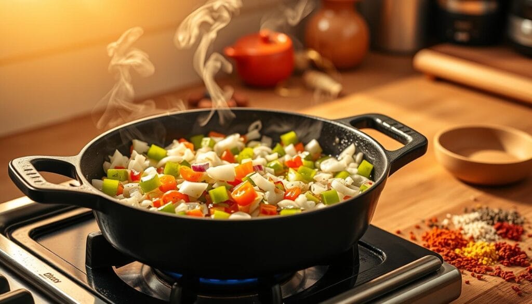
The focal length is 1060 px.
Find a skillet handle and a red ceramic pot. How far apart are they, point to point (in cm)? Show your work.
Skillet handle: pixel (48, 189), depth ≈ 94.2 cm
Red ceramic pot: pixel (263, 58), depth ≈ 157.3 cm
Gap in the image plane ≈ 25.6 cm
Depth gap = 157.3 − 94.2 = 63.1 cm
Total distance = √(gap in the image plane² + depth gap²) = √(25.6² + 63.1²) = 68.1 cm
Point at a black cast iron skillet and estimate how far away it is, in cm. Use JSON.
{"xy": [209, 233], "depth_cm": 92.4}
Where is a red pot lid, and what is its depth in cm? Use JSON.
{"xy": [260, 44], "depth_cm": 159.7}
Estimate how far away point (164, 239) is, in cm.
93.7
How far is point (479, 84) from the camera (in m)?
1.576
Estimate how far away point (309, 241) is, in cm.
95.0
